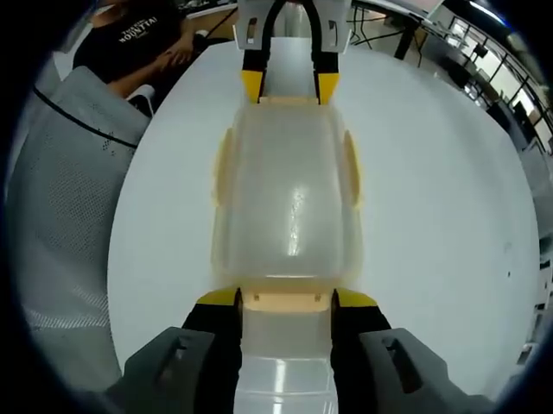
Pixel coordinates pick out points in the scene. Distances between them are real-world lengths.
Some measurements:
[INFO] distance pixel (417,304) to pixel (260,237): 15.5 centimeters
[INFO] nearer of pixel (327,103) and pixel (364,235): pixel (364,235)
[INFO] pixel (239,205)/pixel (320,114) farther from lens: pixel (320,114)
